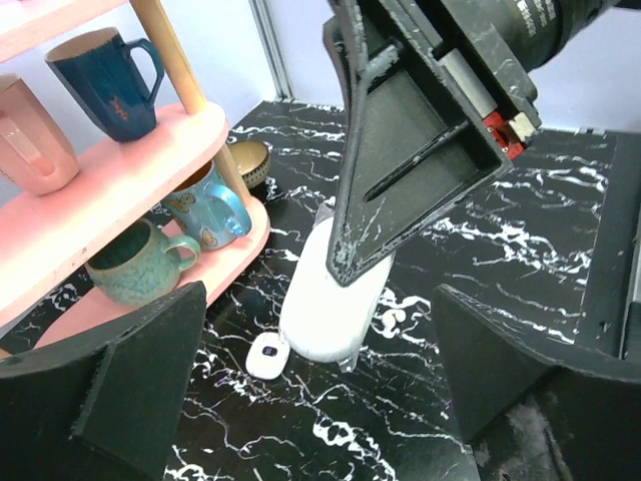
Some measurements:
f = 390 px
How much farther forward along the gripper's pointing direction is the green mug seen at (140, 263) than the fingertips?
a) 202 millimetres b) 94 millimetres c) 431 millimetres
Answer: a) 202 millimetres
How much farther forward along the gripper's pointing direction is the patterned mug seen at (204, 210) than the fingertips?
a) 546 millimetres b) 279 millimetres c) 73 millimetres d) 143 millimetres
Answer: b) 279 millimetres
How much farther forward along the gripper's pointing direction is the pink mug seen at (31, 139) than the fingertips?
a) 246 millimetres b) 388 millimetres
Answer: a) 246 millimetres
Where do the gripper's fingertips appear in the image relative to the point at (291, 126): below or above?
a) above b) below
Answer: b) below
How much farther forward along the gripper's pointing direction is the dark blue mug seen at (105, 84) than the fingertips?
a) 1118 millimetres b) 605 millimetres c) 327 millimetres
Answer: c) 327 millimetres
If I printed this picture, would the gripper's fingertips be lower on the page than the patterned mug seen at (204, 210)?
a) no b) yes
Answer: b) yes
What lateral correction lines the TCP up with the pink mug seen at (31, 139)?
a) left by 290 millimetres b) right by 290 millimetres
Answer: a) left by 290 millimetres
